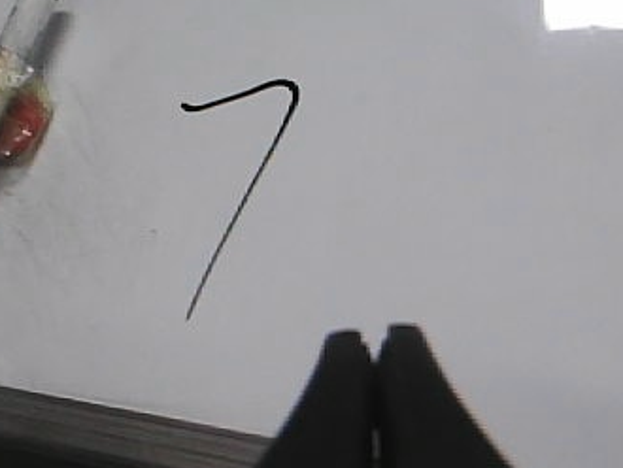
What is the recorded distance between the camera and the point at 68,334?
380 mm

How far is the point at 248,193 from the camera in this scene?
0.37 metres

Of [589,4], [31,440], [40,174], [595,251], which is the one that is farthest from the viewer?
[40,174]

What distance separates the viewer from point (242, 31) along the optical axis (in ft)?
1.27

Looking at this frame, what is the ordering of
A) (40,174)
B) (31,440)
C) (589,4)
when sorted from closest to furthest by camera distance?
1. (589,4)
2. (31,440)
3. (40,174)

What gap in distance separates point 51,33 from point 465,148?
0.678 feet

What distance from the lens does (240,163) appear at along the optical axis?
371mm

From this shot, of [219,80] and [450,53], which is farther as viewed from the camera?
[219,80]

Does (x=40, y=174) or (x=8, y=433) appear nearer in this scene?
(x=8, y=433)

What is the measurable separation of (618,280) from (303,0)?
172mm

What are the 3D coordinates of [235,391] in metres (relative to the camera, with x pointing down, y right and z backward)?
(0.057, -0.027, -0.347)

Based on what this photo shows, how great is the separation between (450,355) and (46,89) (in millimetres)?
218

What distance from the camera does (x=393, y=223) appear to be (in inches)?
13.39

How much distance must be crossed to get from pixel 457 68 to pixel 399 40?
0.092ft

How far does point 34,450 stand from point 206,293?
0.281ft

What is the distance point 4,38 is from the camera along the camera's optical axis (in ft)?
1.31

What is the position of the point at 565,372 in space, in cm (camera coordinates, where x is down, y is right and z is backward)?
(4.5, 8.3, -30.4)

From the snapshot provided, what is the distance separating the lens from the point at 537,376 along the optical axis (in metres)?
0.31

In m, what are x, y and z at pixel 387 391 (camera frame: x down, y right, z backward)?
(0.016, 0.008, -0.096)

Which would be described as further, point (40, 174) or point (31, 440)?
point (40, 174)

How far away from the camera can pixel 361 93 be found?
359 millimetres

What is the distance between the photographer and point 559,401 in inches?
11.93

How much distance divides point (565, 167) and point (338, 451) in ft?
0.84
